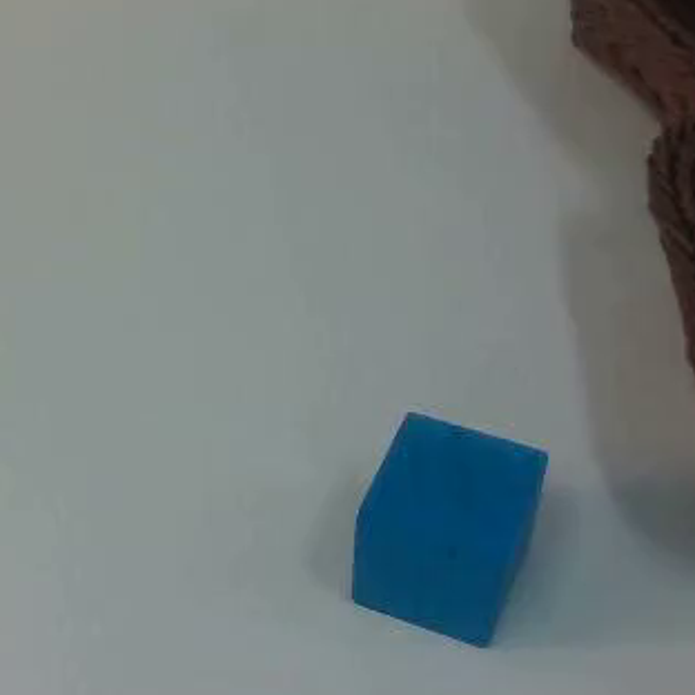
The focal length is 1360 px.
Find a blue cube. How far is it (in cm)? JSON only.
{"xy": [453, 495], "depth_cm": 43.6}
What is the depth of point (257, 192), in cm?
61.3
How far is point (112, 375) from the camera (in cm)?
54.5
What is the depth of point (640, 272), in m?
0.57
